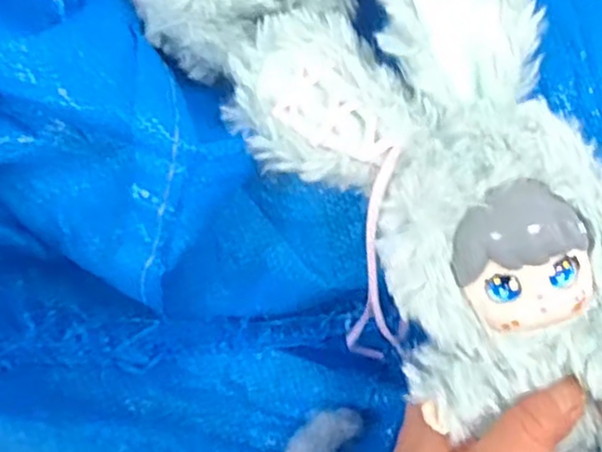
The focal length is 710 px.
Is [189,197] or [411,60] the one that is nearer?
[411,60]

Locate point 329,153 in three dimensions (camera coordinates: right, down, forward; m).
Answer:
(0.012, -0.030, 0.290)

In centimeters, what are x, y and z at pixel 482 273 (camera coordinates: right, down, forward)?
(6.6, 1.7, 25.3)

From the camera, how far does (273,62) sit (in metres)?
0.293

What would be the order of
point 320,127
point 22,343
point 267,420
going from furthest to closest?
point 267,420 > point 22,343 > point 320,127

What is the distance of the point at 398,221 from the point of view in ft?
0.849

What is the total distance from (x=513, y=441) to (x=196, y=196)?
158 millimetres

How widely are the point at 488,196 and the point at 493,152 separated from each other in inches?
0.67

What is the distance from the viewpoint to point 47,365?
1.175ft

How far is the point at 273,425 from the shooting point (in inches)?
15.17

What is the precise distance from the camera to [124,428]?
1.154 ft

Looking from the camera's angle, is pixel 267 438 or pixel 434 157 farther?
pixel 267 438

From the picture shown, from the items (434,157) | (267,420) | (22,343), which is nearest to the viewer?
(434,157)

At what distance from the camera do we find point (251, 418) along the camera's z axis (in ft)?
1.259

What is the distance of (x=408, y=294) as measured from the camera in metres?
0.269

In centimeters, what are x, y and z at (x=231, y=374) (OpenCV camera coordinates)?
(-3.4, 7.5, 38.7)

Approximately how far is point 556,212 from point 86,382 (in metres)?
0.232

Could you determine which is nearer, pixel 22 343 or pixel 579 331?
pixel 579 331

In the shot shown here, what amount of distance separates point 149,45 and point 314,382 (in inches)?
7.57

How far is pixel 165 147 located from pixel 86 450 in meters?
0.148

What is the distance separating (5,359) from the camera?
1.135ft

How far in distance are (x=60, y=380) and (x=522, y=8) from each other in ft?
0.873

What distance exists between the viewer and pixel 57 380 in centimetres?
35.8
